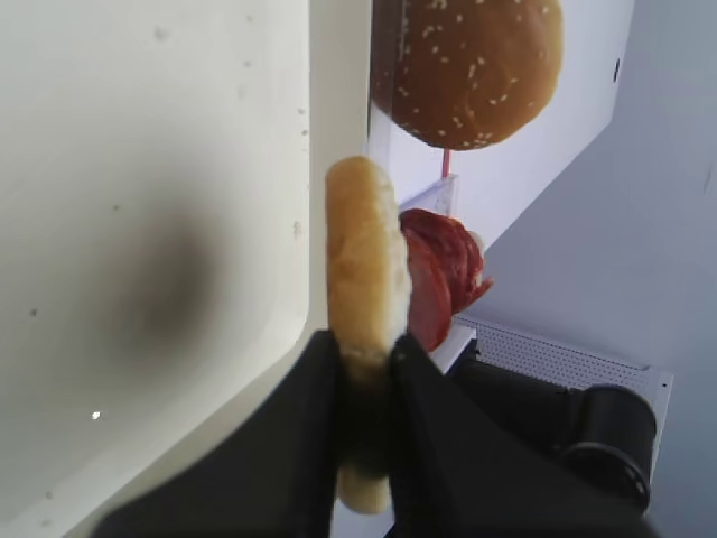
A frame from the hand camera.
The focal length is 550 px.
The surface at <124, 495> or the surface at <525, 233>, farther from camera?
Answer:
the surface at <525, 233>
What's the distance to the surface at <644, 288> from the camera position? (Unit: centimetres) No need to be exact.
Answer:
approximately 133 cm
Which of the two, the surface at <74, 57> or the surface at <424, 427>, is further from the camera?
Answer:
the surface at <74, 57>
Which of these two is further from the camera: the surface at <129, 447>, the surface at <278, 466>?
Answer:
the surface at <129, 447>
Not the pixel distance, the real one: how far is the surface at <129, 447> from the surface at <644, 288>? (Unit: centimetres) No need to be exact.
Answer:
approximately 137 cm
